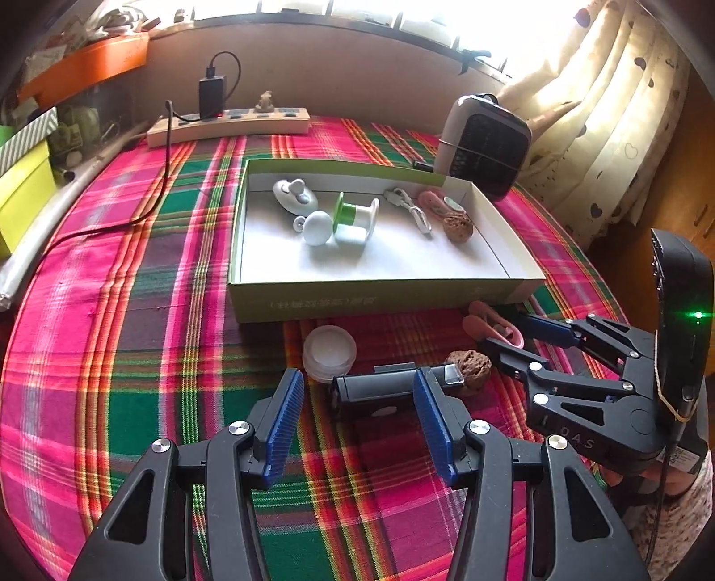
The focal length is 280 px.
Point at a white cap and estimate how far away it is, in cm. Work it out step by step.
Position in the image: (330, 353)
Endpoints: (303, 366), (353, 338)
Span in pixels = √((353 − 303)² + (366 − 338)²) = 57 px
Physical span ≈ 2.9 cm
Depth = focal length × physical span ÷ span in pixels = 280 × 2.9 ÷ 57 = 14.2 cm
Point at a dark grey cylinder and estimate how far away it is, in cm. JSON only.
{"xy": [380, 388], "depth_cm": 12.2}
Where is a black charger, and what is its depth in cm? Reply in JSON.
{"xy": [212, 95], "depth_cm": 26.8}
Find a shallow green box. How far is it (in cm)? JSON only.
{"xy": [380, 298], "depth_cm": 15.9}
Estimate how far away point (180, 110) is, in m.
0.371
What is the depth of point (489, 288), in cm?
18.1
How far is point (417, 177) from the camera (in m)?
0.254
